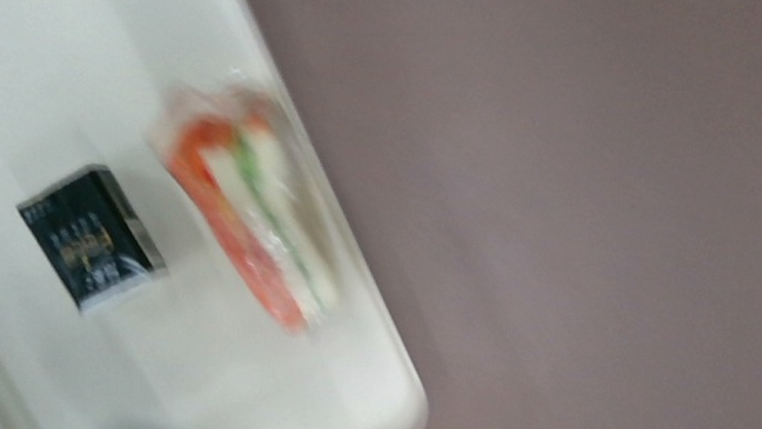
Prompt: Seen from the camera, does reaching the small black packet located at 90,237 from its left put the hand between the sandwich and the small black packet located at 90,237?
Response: no

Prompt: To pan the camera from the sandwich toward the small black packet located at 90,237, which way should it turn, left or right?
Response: left

